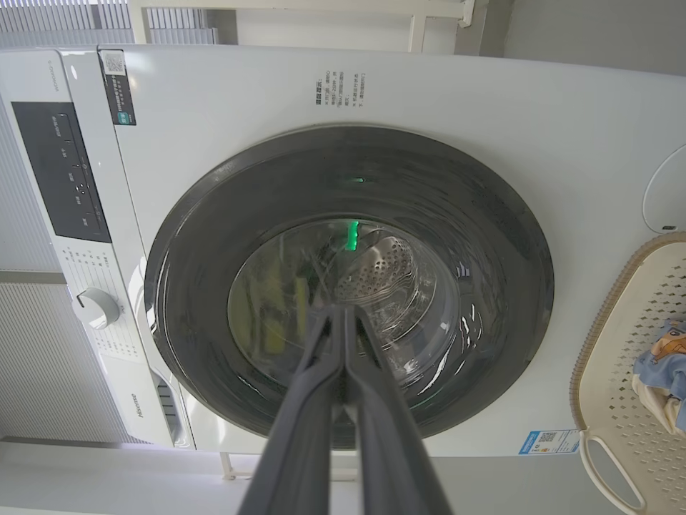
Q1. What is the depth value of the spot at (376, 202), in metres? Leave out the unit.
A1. 0.334

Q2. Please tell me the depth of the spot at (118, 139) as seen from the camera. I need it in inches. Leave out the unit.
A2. 13.1

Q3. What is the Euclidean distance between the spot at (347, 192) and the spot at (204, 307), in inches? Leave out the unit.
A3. 8.5

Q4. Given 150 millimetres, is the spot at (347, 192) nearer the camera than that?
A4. No

